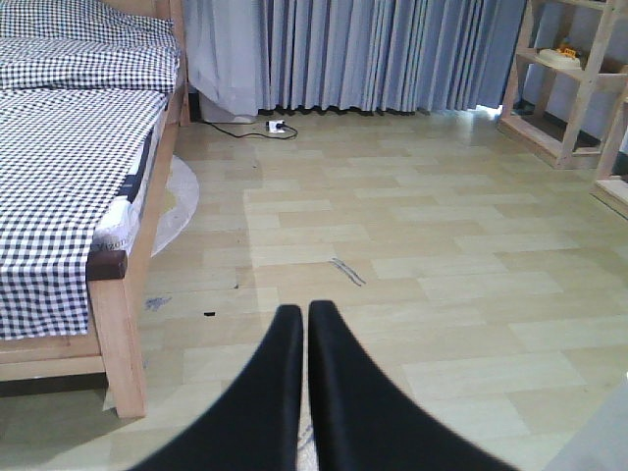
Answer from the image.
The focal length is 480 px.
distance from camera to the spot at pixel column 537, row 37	300.2 centimeters.
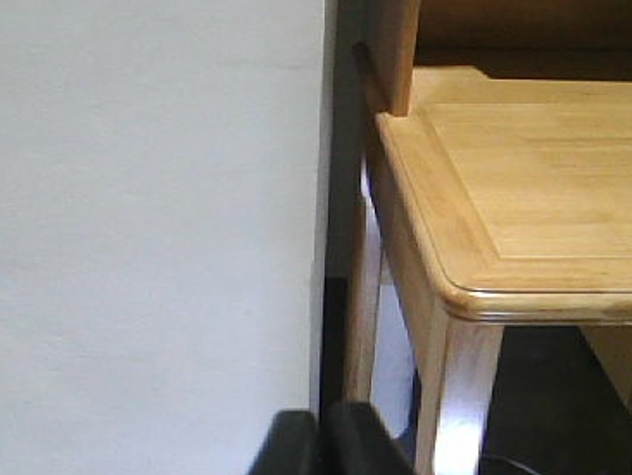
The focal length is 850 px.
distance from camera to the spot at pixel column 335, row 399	115.5 centimeters.
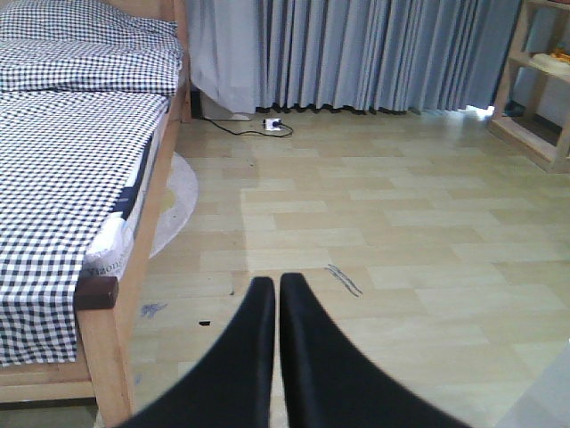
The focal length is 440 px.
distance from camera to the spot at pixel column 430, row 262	168.1 centimeters.
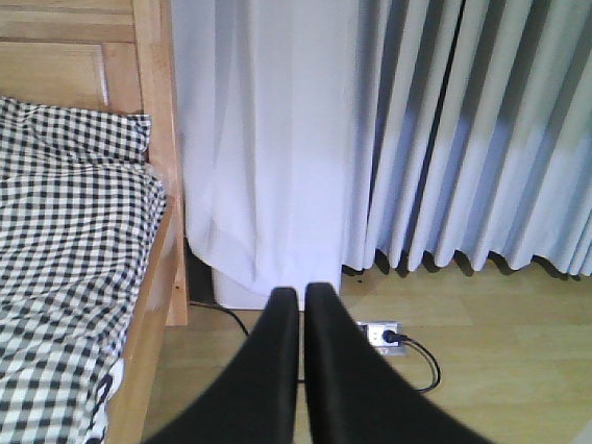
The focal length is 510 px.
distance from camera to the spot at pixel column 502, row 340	143.5 centimeters.
